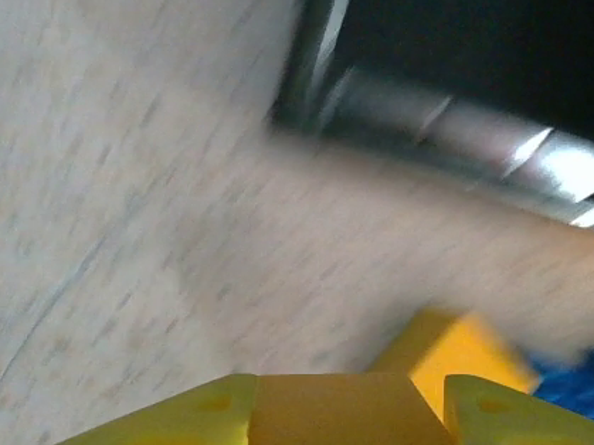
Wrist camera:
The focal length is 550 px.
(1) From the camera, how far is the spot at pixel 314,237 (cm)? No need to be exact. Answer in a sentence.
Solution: Looking through the camera, the spot at pixel 314,237 is about 19 centimeters away.
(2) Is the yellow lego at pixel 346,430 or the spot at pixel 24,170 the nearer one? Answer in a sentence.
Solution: Of the yellow lego at pixel 346,430 and the spot at pixel 24,170, the shallower in depth is the yellow lego at pixel 346,430.
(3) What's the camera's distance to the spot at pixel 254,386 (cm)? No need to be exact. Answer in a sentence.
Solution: The z-distance from the camera to the spot at pixel 254,386 is 9 centimeters.
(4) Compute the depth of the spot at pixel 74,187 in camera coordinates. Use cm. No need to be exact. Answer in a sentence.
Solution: Relative to the camera, the spot at pixel 74,187 sits at a depth of 18 centimeters.
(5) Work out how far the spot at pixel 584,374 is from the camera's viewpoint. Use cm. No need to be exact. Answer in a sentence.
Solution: Seen from the camera, the spot at pixel 584,374 lies at a depth of 18 centimeters.
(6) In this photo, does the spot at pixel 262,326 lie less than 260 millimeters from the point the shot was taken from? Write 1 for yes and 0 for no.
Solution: 1
